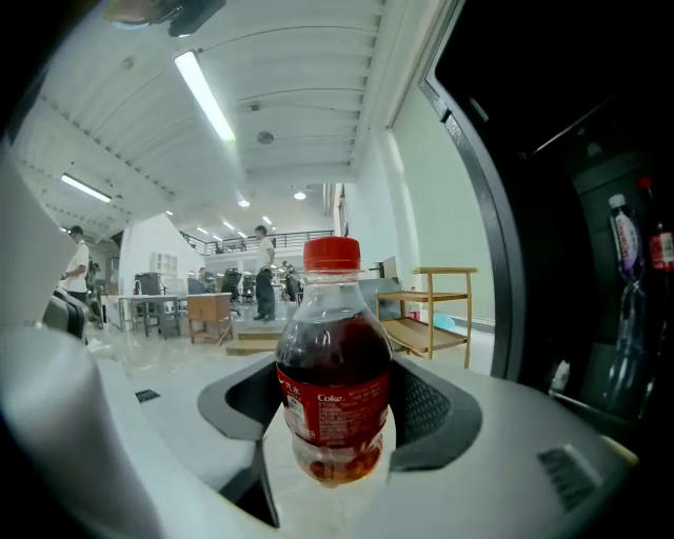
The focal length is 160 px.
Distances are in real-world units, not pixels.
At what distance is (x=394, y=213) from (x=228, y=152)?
2.522 metres

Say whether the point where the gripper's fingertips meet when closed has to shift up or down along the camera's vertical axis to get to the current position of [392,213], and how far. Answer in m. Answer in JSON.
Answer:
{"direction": "up", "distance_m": 0.615}

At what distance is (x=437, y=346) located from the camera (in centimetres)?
58.8

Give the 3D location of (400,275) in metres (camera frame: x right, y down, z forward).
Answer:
(0.567, 0.024, 1.333)

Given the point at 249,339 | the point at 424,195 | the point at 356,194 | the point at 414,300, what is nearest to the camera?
the point at 414,300

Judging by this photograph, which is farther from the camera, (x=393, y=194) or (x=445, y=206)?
(x=393, y=194)

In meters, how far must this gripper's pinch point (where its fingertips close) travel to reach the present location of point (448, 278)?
1.199

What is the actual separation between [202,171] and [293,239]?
10.782ft

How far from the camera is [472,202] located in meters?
0.714

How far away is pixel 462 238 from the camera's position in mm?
832

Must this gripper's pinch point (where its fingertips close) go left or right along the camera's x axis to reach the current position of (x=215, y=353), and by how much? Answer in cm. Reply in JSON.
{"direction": "left", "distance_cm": 156.3}

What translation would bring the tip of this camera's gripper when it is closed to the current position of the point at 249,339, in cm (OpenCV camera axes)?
(-122.5, 89.2, 185.8)

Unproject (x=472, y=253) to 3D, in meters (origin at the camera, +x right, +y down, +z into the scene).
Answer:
(0.812, -0.117, 0.769)

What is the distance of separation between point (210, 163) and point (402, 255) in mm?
3222

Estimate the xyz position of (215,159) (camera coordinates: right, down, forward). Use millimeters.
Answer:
(-1967, -1843, 1855)

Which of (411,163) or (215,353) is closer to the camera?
(411,163)

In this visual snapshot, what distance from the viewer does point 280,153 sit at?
2.118 metres

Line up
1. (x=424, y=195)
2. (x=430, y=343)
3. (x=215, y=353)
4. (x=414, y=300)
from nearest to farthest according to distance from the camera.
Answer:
1. (x=430, y=343)
2. (x=414, y=300)
3. (x=424, y=195)
4. (x=215, y=353)

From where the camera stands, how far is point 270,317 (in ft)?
8.089

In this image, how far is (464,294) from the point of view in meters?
0.620

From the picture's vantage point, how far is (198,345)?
1.786 m

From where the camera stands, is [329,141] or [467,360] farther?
[329,141]

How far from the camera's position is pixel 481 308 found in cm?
71.1

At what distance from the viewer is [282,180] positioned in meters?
2.496

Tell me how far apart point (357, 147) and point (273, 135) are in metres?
1.260

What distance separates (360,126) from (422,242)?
182.3cm

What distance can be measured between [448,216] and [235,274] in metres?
4.179
